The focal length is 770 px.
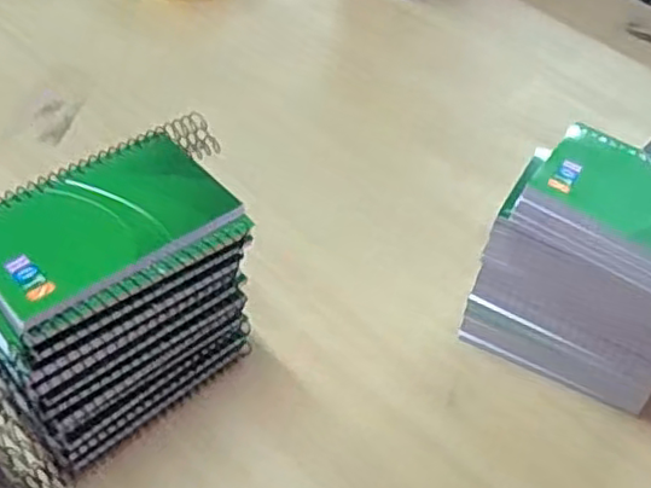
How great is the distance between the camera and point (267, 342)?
52.9cm

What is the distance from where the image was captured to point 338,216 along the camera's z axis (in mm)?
655

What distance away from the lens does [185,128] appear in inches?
19.16

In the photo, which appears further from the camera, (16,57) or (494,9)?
(494,9)

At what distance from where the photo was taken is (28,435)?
0.408m

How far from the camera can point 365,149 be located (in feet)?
2.355

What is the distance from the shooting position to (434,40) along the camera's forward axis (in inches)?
33.43

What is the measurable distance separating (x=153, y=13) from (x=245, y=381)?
491 millimetres

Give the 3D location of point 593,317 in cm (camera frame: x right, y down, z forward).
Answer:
(16.9, 4.6, 48.0)

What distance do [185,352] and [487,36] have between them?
0.557m

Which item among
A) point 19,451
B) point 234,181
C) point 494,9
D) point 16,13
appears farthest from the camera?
point 494,9

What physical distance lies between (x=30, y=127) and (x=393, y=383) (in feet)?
1.288

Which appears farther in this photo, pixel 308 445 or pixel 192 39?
pixel 192 39

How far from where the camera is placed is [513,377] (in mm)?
533

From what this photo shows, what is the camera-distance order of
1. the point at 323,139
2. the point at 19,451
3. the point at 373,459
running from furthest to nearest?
1. the point at 323,139
2. the point at 373,459
3. the point at 19,451

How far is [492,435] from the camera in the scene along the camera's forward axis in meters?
0.497

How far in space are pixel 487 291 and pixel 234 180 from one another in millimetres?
247

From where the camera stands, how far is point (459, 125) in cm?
75.1

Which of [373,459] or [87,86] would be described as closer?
[373,459]

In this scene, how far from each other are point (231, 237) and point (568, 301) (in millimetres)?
217

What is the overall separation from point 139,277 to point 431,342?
0.243 metres

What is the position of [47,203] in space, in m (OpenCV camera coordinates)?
(-0.151, -0.022, 0.423)

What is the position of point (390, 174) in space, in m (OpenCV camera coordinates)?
(0.060, -0.064, 0.696)
